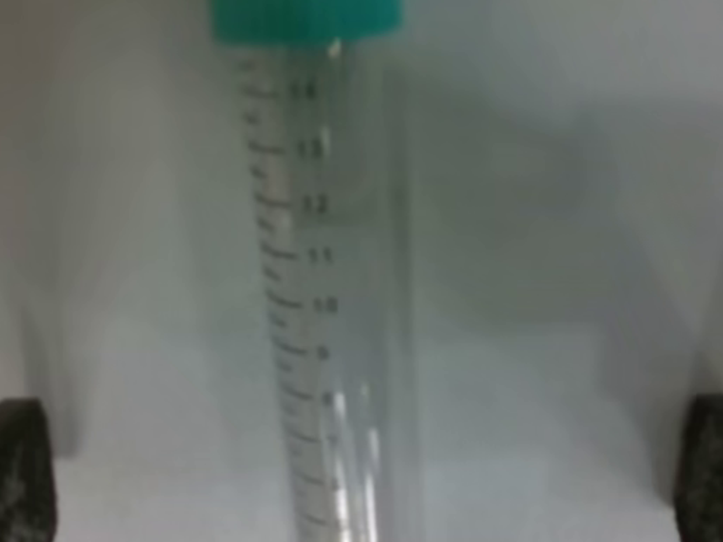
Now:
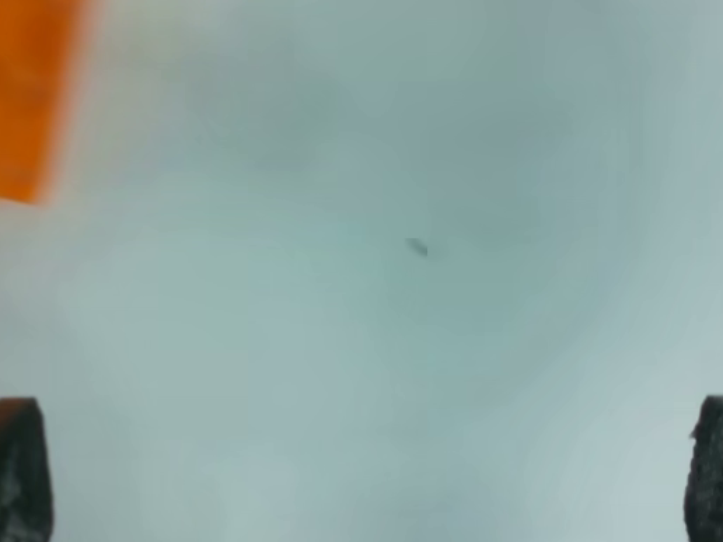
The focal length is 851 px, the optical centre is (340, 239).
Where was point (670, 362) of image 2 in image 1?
out of view
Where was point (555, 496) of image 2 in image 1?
out of view
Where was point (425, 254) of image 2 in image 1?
out of view
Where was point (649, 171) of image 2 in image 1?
out of view
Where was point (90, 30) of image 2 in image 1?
out of view
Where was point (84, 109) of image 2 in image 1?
out of view
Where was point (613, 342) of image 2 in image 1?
out of view
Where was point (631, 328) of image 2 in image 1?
out of view
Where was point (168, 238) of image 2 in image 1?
out of view
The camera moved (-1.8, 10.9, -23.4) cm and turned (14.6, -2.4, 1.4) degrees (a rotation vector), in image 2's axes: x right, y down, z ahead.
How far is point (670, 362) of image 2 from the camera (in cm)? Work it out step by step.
In image 1: out of view, so can't triangulate
Estimated depth ≈ 34.0 cm
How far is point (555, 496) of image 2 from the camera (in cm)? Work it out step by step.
In image 1: out of view, so can't triangulate
Estimated depth ≈ 34.7 cm
